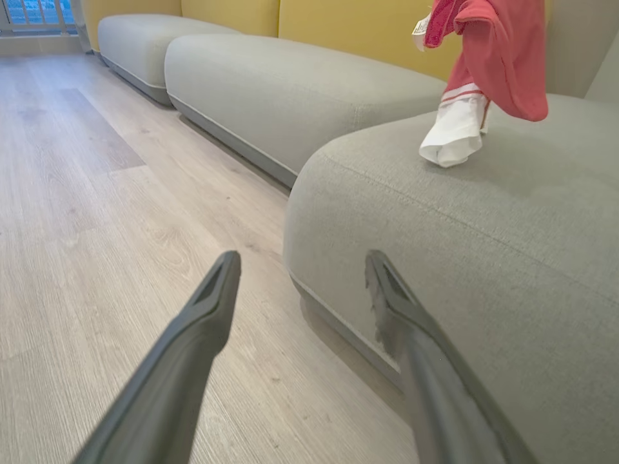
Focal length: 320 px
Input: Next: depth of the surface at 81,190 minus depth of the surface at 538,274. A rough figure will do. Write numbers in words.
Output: sixty-three centimetres
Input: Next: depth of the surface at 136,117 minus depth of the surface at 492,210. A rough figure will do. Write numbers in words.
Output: one hundred twelve centimetres
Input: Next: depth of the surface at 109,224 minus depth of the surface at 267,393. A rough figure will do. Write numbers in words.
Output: thirty centimetres
